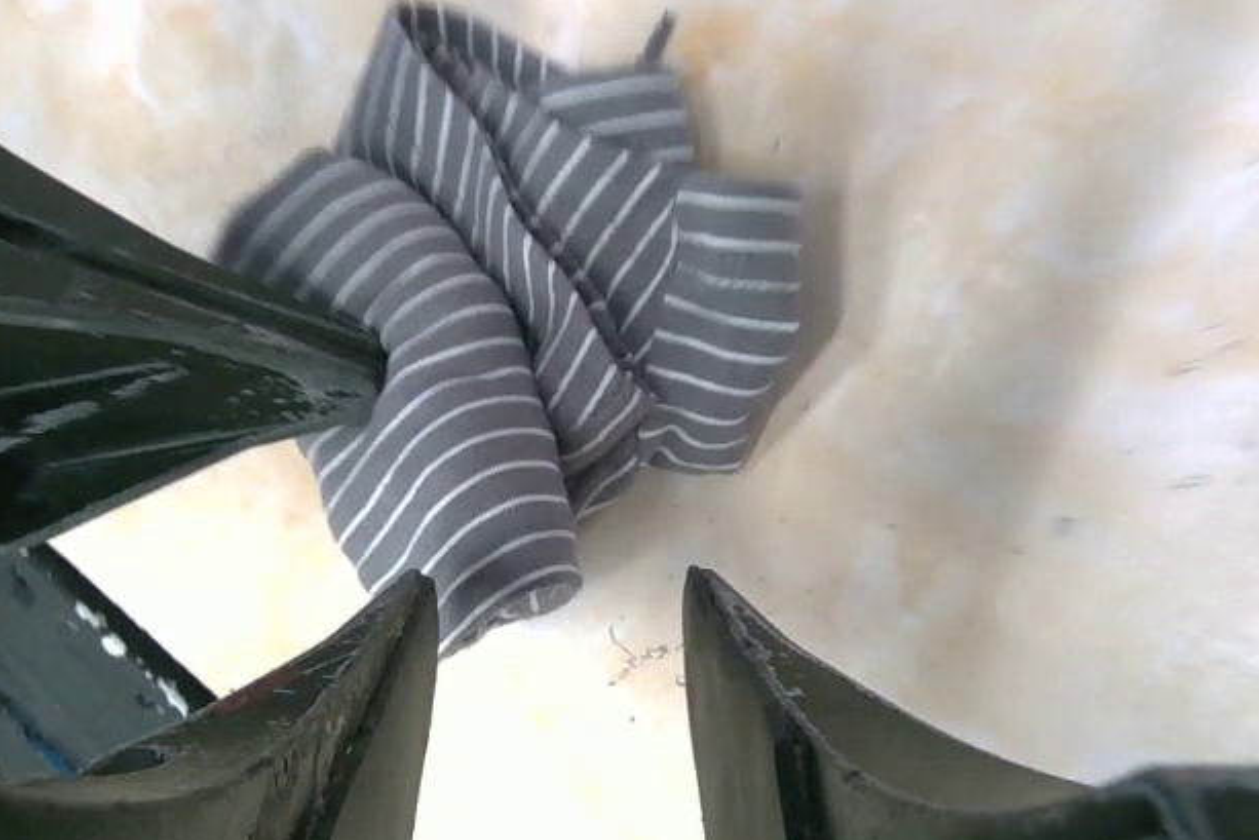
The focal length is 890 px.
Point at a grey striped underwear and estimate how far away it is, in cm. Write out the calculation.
Pixel: (563, 272)
Endpoints: (319, 480), (687, 118)
Size in pixels = sqrt((687 - 319)^2 + (480 - 118)^2) = 516 px
Actual size ≈ 9.8 cm
Distance = focal length * actual size / size in pixels = 890 * 9.8 / 516 = 16.9 cm
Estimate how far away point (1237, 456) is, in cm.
13.0
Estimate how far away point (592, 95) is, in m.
0.168
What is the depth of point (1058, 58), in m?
0.136
